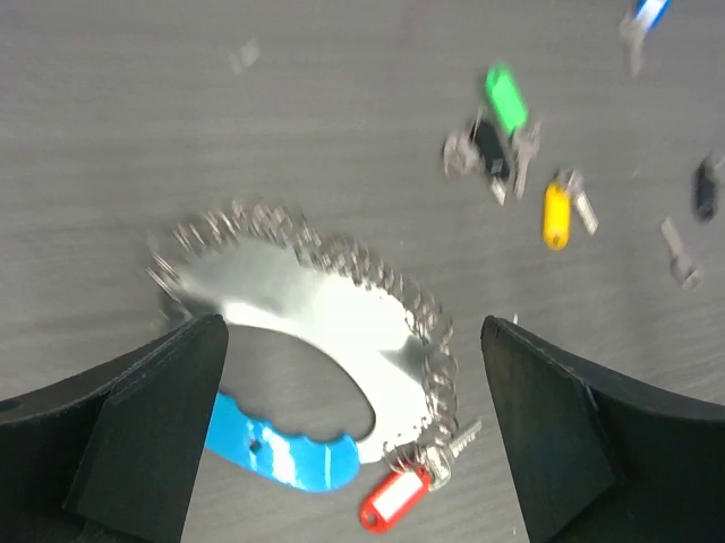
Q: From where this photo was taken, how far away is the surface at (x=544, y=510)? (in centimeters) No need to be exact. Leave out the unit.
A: 10
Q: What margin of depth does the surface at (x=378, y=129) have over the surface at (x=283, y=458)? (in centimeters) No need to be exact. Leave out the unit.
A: 5
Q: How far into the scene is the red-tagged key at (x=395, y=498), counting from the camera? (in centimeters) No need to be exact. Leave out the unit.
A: 25
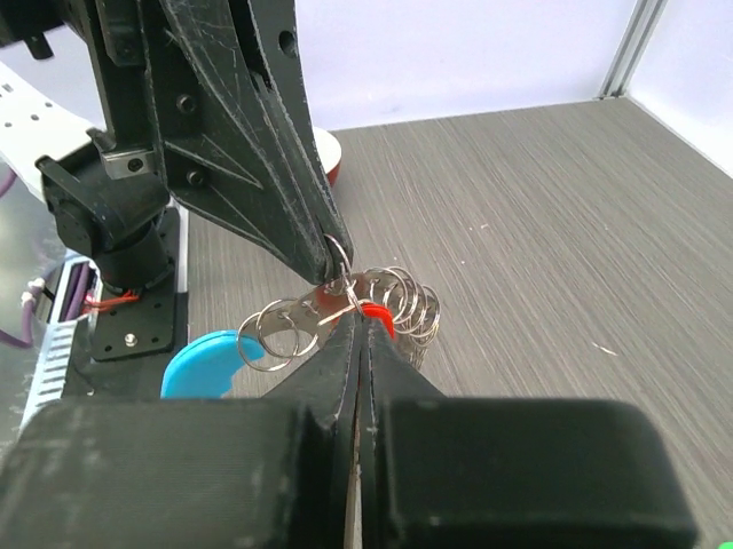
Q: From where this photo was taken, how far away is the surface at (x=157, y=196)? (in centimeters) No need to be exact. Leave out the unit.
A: 38
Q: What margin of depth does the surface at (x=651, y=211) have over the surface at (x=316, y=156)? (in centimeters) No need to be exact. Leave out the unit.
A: 39
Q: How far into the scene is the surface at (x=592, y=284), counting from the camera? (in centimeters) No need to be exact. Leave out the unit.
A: 46
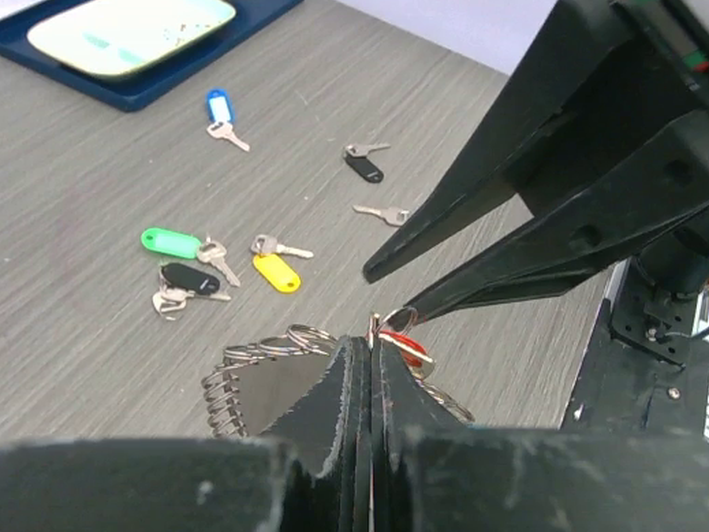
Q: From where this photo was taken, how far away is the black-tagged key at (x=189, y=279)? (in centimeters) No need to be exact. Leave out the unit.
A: 43
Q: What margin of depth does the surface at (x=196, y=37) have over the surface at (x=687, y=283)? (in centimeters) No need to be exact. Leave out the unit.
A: 16
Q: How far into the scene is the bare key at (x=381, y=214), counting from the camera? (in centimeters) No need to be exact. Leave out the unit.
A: 51
